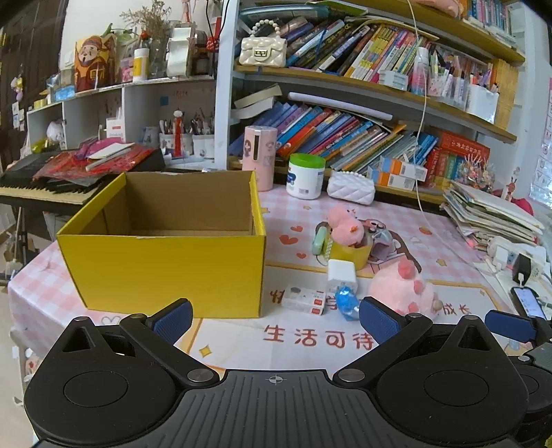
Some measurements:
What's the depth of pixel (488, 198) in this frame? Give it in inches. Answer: Roughly 20.0 inches.
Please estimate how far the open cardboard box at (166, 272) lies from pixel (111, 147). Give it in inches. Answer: Roughly 28.2 inches.
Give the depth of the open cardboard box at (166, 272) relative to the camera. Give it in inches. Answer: Roughly 10.0 inches.
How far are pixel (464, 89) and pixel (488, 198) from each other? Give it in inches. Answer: Roughly 12.4 inches.
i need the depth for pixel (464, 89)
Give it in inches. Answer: Roughly 19.2 inches.
